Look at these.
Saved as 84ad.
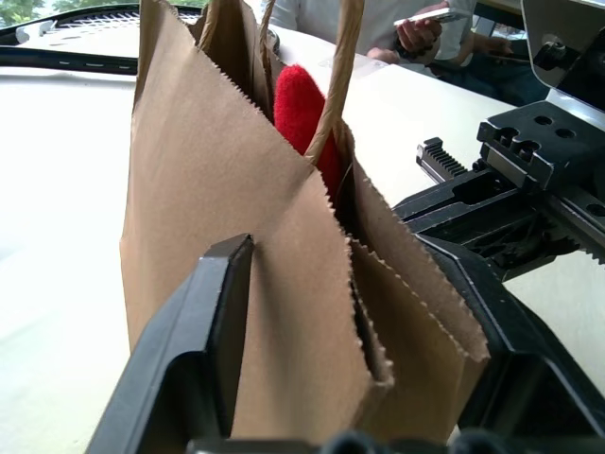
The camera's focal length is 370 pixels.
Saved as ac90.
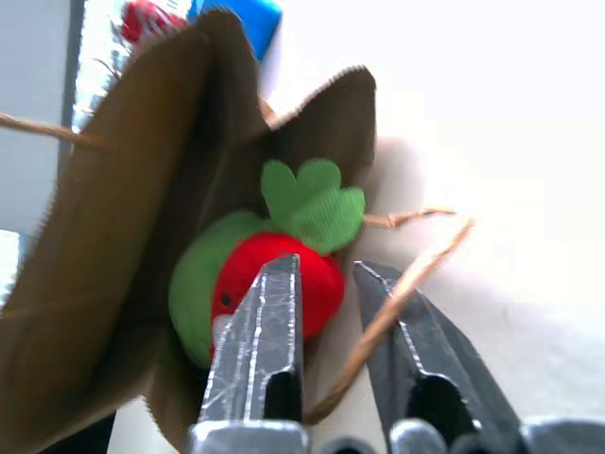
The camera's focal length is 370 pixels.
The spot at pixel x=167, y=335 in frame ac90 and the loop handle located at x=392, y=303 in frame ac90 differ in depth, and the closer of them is the loop handle located at x=392, y=303 in frame ac90.
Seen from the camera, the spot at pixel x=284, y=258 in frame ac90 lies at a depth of 3.5 inches.
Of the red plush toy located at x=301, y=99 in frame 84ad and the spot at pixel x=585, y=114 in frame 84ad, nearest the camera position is the red plush toy located at x=301, y=99 in frame 84ad.
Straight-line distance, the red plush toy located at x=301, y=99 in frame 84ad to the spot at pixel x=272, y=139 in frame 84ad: 0.5 inches.
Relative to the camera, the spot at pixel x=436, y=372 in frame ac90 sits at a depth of 2.4 inches.
